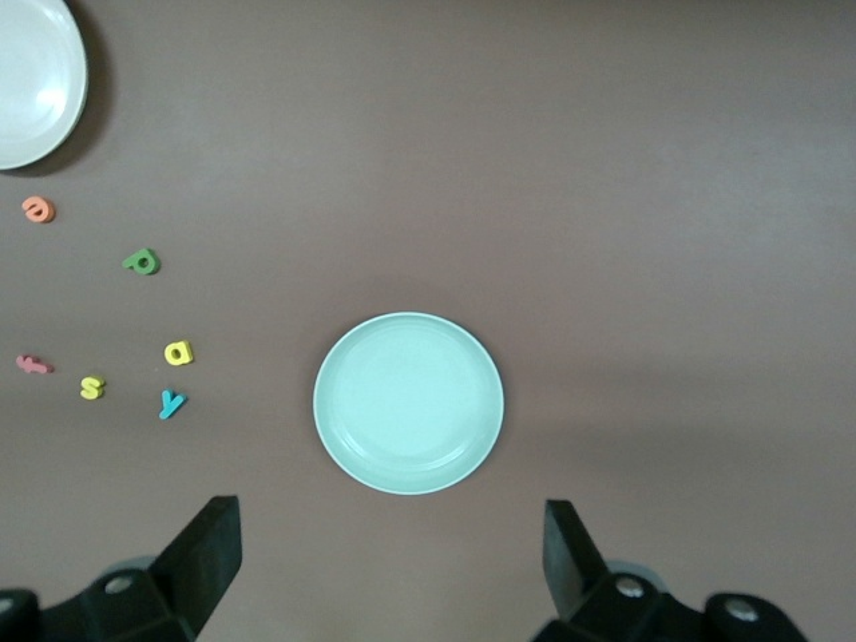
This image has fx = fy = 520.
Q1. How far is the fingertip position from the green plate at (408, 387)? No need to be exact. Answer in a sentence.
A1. The gap from the gripper tips to the green plate at (408, 387) is around 39 centimeters.

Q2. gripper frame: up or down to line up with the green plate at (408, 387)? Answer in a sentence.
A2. In the end effector's frame, the vertical direction toward the green plate at (408, 387) is down.

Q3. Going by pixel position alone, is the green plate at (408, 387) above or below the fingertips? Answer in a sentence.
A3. In the image, the green plate at (408, 387) is above the fingertips.

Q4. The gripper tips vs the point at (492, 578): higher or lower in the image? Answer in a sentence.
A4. The gripper tips are higher in the image.

